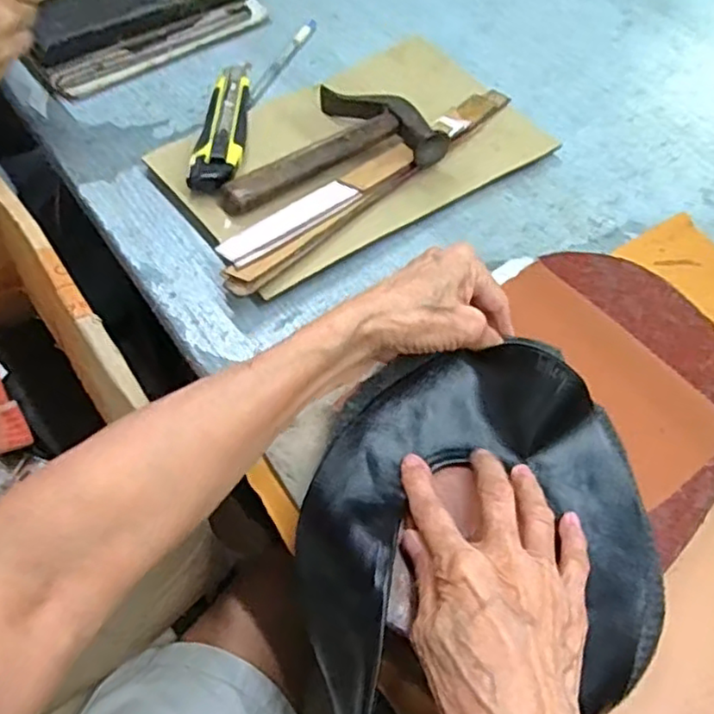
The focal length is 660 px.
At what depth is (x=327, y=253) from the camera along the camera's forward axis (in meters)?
0.479

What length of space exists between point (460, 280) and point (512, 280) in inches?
3.97

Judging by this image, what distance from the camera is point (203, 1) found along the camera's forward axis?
1.993 ft

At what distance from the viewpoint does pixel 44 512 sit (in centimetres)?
23.7

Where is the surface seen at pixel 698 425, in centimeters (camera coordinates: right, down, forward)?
(21.3, 4.3, 41.2)

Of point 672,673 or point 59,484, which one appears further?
point 672,673

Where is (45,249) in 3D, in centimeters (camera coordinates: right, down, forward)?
(-22.1, -7.6, 47.0)

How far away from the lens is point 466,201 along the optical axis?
0.536m

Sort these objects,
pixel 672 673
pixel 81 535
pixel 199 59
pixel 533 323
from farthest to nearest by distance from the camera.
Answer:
pixel 199 59 → pixel 533 323 → pixel 672 673 → pixel 81 535

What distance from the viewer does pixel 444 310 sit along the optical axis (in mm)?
356

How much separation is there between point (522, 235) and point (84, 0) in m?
0.441

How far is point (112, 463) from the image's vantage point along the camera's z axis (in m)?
0.256

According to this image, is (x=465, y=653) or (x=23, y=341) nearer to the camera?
(x=465, y=653)

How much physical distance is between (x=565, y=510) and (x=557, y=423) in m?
0.050

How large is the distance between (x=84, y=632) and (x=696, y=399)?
0.371m

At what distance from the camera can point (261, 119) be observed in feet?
1.794

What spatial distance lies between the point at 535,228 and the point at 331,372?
0.895 ft

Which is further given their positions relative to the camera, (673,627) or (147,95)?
(147,95)

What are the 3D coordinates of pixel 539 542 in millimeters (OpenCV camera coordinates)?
(90, 92, 326)

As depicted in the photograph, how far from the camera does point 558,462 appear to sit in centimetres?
38.2

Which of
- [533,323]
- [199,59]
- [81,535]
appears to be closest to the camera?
[81,535]

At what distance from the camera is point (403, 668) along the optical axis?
1.139 ft

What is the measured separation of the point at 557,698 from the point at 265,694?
293 mm
